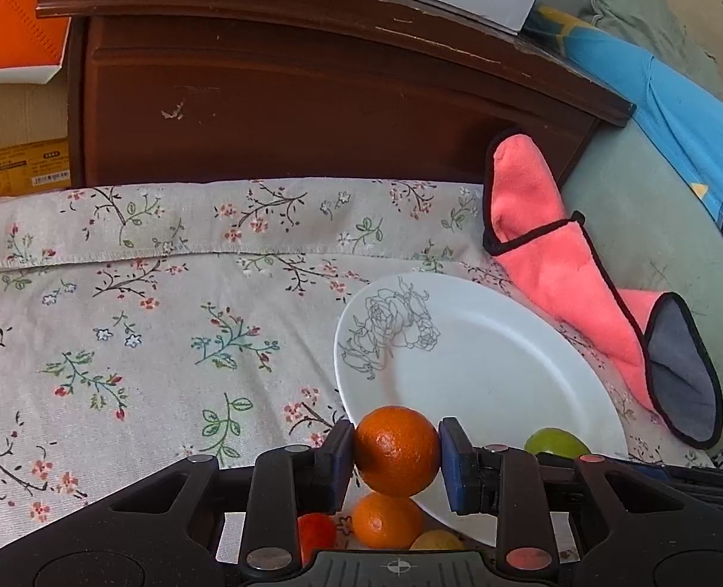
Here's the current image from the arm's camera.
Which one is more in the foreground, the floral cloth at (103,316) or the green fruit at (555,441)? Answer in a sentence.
Of the floral cloth at (103,316) and the green fruit at (555,441), the lower depth value goes to the green fruit.
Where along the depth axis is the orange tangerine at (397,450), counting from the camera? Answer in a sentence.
The estimated depth of the orange tangerine at (397,450) from the camera is 13.0 centimeters.
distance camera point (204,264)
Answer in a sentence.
The camera sees point (204,264) at a depth of 27.4 centimeters.
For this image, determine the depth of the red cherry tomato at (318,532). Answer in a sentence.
The distance between the lens and the red cherry tomato at (318,532) is 15.9 centimeters.
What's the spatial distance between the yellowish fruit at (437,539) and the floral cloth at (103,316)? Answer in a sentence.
The direct distance between the yellowish fruit at (437,539) and the floral cloth at (103,316) works out to 20.7 centimeters.
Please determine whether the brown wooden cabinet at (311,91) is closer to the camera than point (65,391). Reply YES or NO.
NO
